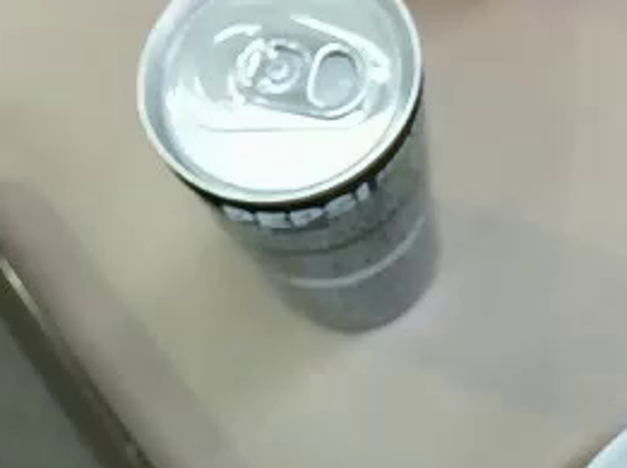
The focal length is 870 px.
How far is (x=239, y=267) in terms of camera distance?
9.94 inches

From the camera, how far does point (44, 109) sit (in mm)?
271

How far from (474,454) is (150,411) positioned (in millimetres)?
92

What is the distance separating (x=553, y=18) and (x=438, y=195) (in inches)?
2.96

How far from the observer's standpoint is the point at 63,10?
0.925ft

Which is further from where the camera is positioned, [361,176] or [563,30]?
[563,30]

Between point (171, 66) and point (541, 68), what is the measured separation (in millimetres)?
148

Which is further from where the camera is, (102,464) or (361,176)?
(102,464)

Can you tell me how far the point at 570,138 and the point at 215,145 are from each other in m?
0.14

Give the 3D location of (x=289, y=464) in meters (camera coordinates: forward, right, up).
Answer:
(0.235, -0.007, -0.064)

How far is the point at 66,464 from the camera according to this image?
23.7 centimetres

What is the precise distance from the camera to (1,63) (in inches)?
10.90

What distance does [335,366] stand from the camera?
243 millimetres

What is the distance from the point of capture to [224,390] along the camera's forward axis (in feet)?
0.79

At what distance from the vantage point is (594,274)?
24.8cm

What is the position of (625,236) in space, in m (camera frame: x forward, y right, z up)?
(0.252, 0.094, 0.000)

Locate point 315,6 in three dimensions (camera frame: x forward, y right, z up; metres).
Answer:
(0.161, 0.001, 0.043)

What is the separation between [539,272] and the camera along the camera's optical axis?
0.818 ft

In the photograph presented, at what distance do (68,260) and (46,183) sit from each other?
0.03m

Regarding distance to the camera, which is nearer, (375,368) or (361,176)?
(361,176)
